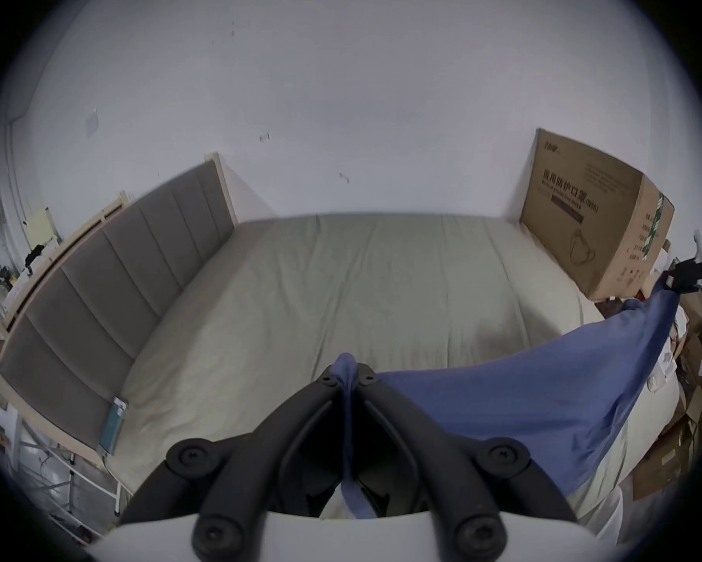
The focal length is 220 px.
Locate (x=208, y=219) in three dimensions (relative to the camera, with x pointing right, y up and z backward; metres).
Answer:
(-0.603, 0.259, -0.788)

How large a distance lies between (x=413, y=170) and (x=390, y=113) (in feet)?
0.869

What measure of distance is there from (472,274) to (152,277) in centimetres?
100.5

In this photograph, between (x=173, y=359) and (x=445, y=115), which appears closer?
(x=173, y=359)

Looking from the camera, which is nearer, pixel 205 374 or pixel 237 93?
pixel 205 374

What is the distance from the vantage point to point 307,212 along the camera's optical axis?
1.009 m

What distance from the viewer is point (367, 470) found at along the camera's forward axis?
0.081 metres

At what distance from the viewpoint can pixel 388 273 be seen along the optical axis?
643 mm

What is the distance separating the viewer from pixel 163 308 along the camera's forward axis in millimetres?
555

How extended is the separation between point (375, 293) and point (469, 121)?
82.6 cm

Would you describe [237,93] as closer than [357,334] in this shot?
No

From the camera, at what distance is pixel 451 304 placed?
0.537 m

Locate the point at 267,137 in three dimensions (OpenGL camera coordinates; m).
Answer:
(-0.359, 0.616, -0.777)

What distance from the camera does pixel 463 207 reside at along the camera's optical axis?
37.15 inches

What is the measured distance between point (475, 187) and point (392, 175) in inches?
15.98

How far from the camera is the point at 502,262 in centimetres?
65.5

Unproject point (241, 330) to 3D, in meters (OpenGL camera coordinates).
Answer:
(-0.278, -0.127, -0.512)

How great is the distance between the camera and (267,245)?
819 mm

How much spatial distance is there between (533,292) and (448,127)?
0.712m

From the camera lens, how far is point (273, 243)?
0.826m

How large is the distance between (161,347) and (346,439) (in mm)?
664

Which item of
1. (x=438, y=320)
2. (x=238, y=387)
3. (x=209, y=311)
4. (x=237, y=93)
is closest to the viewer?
(x=238, y=387)

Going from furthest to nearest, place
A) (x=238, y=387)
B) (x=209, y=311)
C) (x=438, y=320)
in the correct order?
(x=209, y=311) → (x=438, y=320) → (x=238, y=387)
